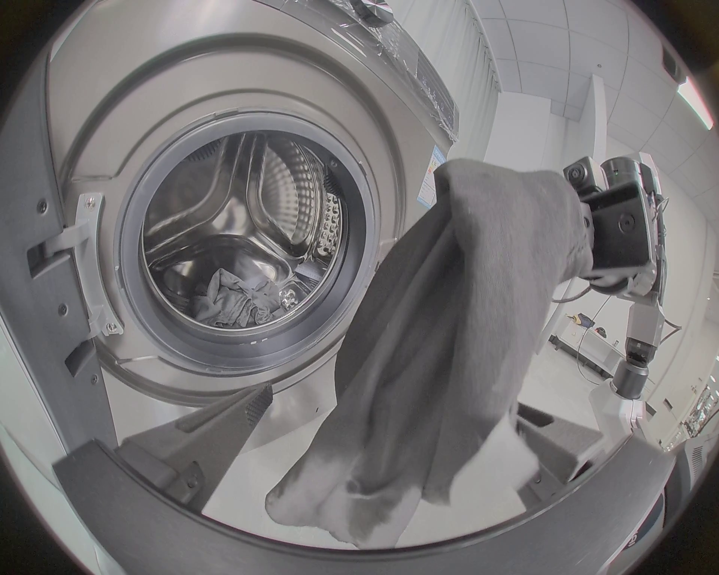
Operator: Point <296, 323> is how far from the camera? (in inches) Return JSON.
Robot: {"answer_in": 13.8}
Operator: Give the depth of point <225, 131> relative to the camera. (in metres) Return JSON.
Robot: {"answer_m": 0.112}
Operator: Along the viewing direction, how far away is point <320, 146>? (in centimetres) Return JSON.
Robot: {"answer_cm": 18.0}
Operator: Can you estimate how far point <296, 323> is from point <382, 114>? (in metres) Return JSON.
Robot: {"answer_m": 0.361}
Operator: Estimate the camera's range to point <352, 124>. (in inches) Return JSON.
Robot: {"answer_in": 7.6}
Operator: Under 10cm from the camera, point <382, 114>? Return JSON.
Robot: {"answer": false}
